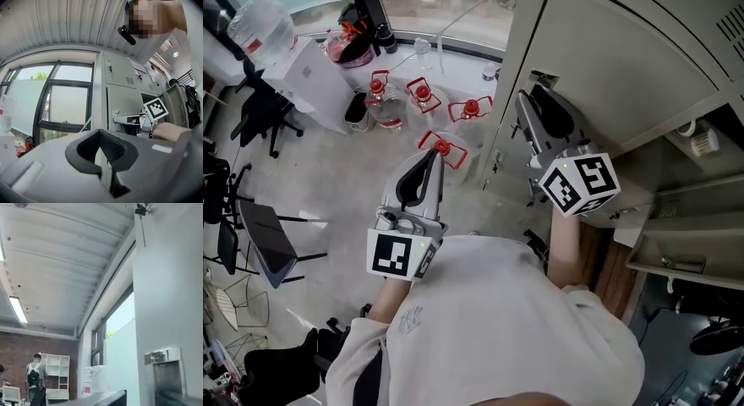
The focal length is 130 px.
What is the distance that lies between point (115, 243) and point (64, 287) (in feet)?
4.486

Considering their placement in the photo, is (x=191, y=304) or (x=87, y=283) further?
(x=87, y=283)

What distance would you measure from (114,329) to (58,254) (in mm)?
1622

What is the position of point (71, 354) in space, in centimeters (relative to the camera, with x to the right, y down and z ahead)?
(-101.5, 157.0, 404.5)

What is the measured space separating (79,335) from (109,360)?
219.1 cm

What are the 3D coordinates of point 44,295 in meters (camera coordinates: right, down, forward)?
(-1.254, -0.203, 2.912)

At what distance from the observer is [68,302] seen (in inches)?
122.93

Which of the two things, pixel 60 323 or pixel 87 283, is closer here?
pixel 87 283

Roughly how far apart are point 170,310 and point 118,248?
5.854ft

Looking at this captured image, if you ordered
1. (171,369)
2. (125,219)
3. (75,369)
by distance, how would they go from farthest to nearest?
1. (75,369)
2. (125,219)
3. (171,369)

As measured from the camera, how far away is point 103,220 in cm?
153.4

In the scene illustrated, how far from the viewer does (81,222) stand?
1.590 meters

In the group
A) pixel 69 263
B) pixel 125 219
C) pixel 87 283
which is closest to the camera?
pixel 125 219

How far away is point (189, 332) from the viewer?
9.9 cm

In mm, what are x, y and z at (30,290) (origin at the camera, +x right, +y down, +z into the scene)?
(-1523, -313, 2775)

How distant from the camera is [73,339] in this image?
4.235 m

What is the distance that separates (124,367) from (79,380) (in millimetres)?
2373

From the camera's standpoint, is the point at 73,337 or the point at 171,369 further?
the point at 73,337

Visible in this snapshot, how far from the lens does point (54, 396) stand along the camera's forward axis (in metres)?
3.281

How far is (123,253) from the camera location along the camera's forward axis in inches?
66.49

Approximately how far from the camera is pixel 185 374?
0.088 meters

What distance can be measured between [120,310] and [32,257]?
1.741 meters

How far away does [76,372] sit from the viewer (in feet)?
12.438
